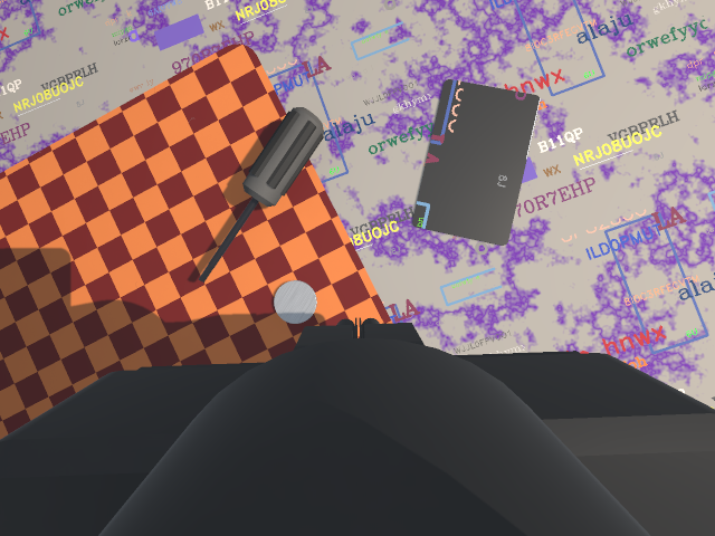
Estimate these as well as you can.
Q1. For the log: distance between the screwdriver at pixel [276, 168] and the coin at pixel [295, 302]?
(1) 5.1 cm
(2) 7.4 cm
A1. (2)

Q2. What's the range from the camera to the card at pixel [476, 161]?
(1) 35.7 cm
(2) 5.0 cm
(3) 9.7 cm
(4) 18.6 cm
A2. (4)

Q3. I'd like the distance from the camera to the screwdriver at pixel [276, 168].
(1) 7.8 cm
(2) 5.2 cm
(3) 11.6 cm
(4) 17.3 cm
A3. (4)

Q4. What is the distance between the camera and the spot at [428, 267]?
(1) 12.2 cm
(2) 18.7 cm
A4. (2)

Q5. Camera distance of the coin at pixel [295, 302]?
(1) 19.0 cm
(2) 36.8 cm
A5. (1)

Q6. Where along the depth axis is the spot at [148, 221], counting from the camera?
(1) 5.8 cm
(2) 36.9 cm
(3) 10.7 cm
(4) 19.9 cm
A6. (4)

